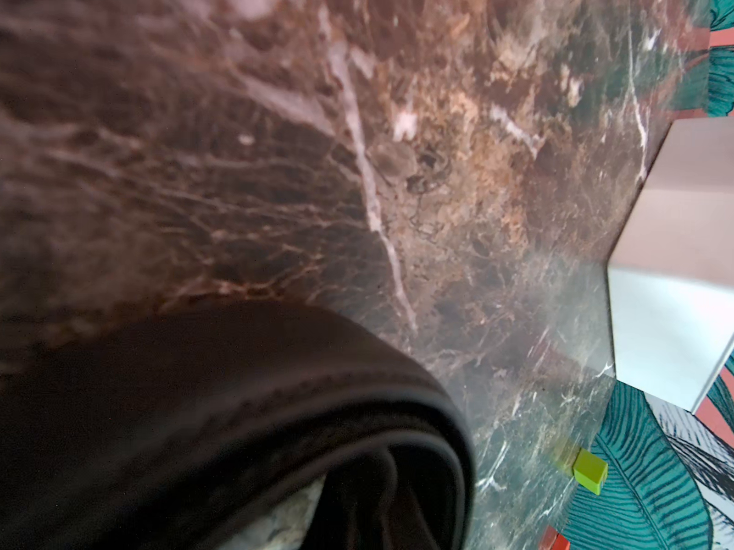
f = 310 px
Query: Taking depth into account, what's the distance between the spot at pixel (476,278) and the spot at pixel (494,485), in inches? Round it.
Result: Close to 6 inches.
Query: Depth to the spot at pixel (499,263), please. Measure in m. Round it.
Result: That's 0.14 meters.
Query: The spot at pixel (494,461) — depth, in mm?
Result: It's roughly 199 millimeters from the lens.
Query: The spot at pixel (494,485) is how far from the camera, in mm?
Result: The depth is 211 millimeters.
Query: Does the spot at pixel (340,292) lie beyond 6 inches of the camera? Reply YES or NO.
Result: NO
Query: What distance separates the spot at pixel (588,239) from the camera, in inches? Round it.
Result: About 8 inches from the camera.
